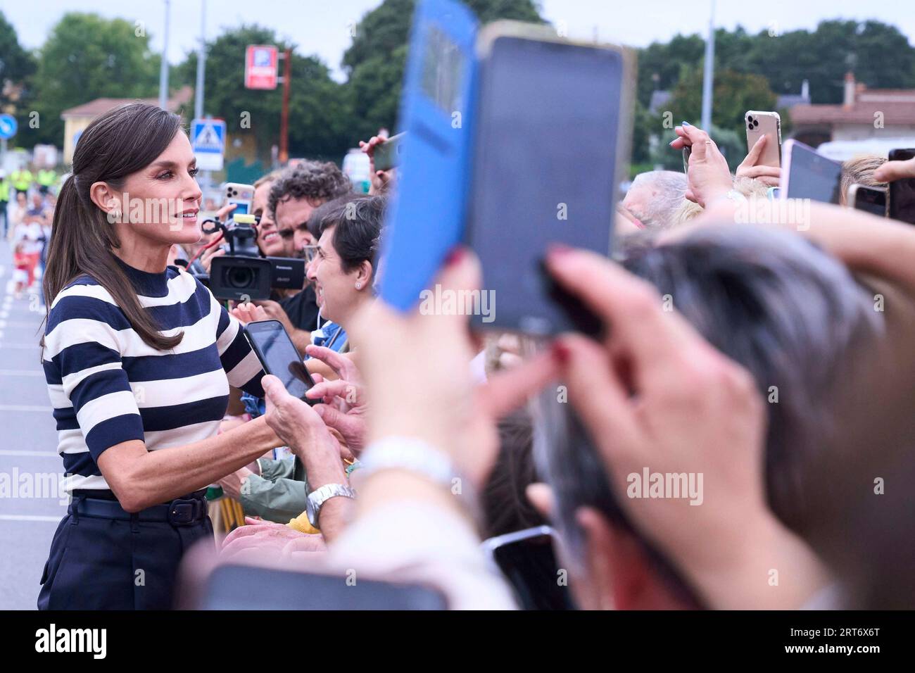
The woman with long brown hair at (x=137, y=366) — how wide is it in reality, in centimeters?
approx. 39.0 centimeters
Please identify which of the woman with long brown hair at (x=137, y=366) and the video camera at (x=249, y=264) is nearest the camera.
the woman with long brown hair
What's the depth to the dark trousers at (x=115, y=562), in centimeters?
approx. 312.5 centimeters
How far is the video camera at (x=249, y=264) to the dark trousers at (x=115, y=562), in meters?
approx. 1.360 meters
